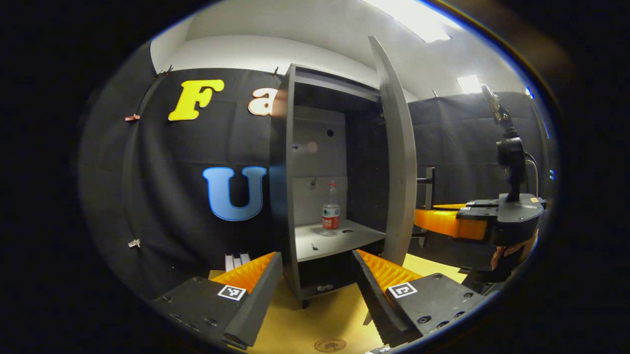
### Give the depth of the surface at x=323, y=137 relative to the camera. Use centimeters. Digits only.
72.2

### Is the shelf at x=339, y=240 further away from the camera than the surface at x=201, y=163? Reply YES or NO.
NO

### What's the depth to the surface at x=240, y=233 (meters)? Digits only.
0.688

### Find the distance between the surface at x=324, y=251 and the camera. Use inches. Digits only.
16.0

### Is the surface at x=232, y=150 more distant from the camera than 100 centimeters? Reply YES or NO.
NO

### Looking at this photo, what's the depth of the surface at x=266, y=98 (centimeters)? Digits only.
80.6

